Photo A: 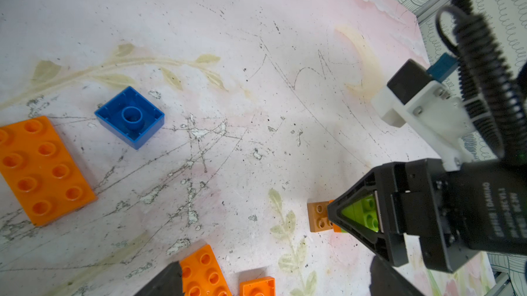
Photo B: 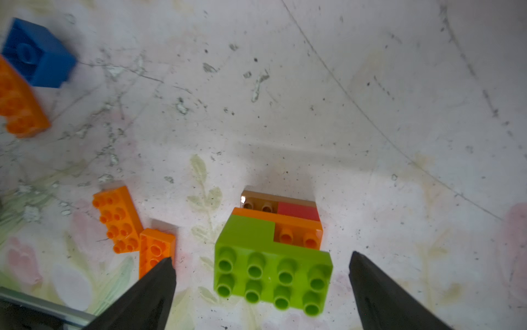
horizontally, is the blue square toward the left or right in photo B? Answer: Left.
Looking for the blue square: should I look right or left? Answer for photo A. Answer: Left.
